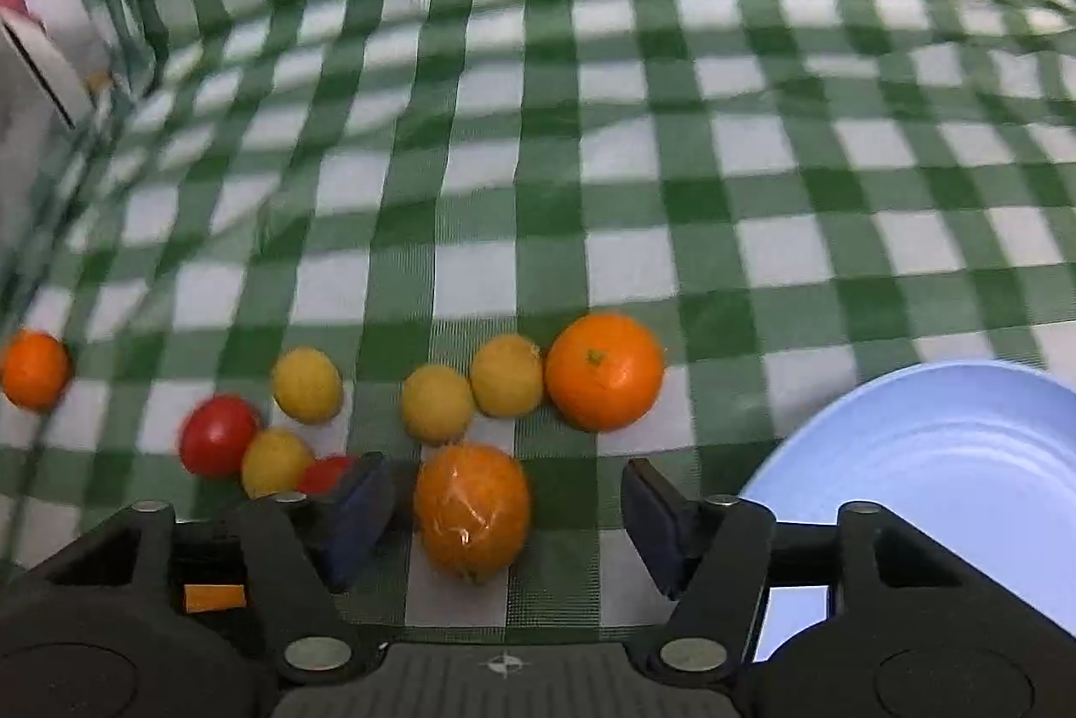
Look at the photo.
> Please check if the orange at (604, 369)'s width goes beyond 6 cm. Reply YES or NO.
NO
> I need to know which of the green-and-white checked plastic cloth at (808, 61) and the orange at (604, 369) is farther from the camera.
green-and-white checked plastic cloth
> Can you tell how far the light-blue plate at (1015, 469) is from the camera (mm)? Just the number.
159
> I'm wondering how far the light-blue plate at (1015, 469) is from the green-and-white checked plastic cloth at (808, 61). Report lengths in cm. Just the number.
22.4
